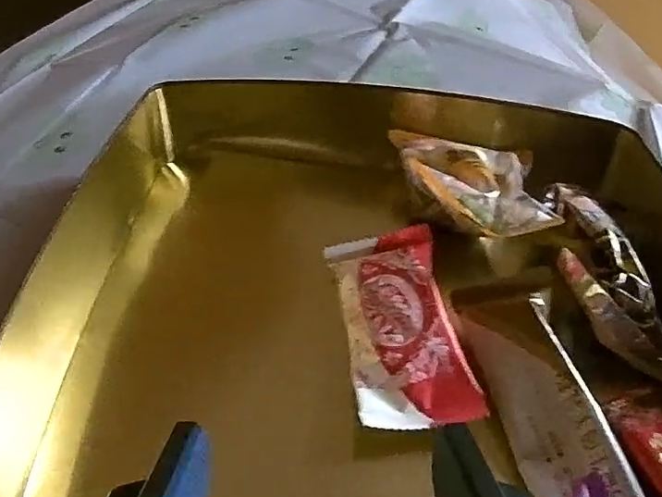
Prompt: What width must the gripper clear to close on the small red packet at column 412, row 373?
Response: 4.0cm.

Prompt: What depth would a depth sensor at the camera report for the small red packet at column 412, row 373?
Response: 20.4cm.

